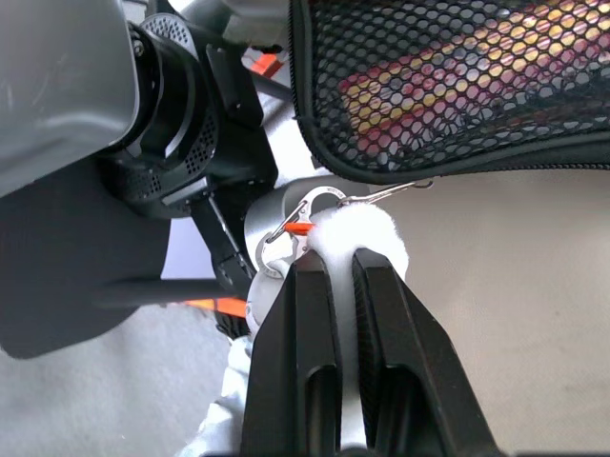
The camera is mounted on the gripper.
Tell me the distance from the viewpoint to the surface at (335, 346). The surface at (335, 346) sits about 6.7cm away.
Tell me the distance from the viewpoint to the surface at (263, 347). The surface at (263, 347) sits about 6.9cm away.
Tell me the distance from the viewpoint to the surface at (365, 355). The surface at (365, 355) sits about 7.3cm away.
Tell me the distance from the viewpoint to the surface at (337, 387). The surface at (337, 387) sits about 6.5cm away.
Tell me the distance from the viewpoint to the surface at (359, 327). The surface at (359, 327) sits about 8.0cm away.
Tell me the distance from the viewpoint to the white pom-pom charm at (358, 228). The white pom-pom charm at (358, 228) sits about 9.7cm away.
